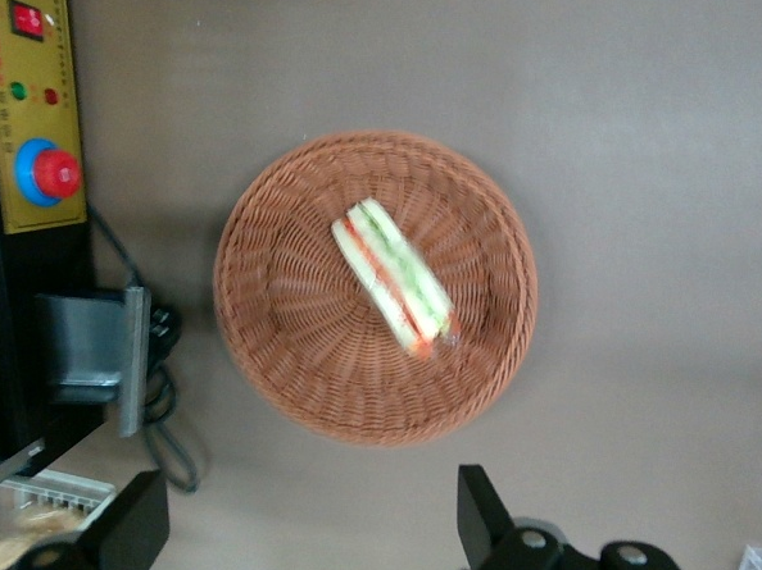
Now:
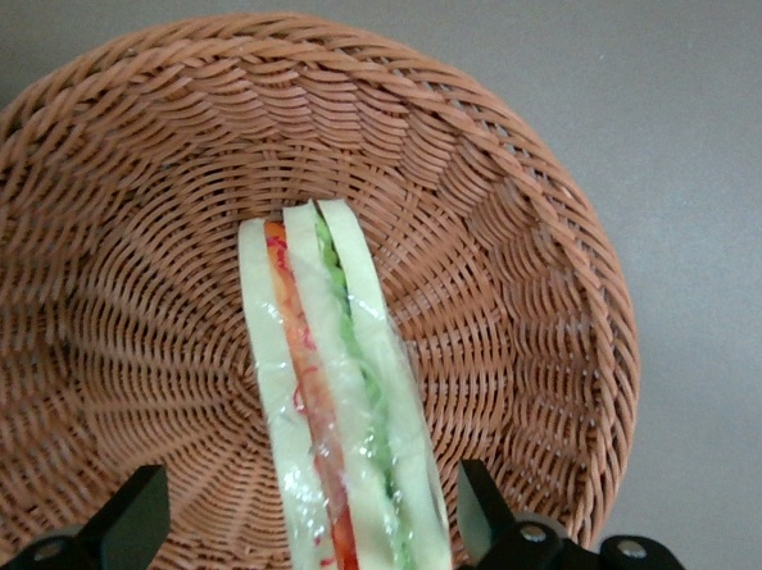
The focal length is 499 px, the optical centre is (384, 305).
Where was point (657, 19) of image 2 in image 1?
[484, 58]
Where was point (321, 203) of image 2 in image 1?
[362, 201]
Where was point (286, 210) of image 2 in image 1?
[349, 211]
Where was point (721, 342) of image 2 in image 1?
[586, 196]
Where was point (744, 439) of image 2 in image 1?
[621, 242]
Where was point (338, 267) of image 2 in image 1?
[376, 227]
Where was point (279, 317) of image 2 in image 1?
[361, 253]
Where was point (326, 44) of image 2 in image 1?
[341, 141]
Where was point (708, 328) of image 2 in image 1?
[575, 192]
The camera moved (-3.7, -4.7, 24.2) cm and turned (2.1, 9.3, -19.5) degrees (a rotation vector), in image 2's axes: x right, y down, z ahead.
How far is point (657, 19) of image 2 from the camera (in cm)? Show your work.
In image 1: (484, 58)
Lens distortion: small
With the camera's turn undone = (484, 58) rotated by (-2.1, -9.3, 19.5) degrees = (472, 119)
Shift in x = 472 - 657 = -185 px
Pixels from centre = 472 - 384 = 88 px
Depth = (focal length × move right - pixels from centre × move ahead) / shift = (499 × (-3.7) - 88 × 24.2) / (-185) = (-1846.3 - 2129.6) / (-185) = -3975.9 / (-185) = 21.5 cm
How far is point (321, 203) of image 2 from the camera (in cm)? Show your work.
In image 1: (362, 201)
Lens distortion: small
With the camera's turn undone = (362, 201) rotated by (-2.1, -9.3, 19.5) degrees = (315, 203)
Shift in x = 315 - 321 = -6 px, too small to triangulate
Estimated depth ≈ 19.2 cm
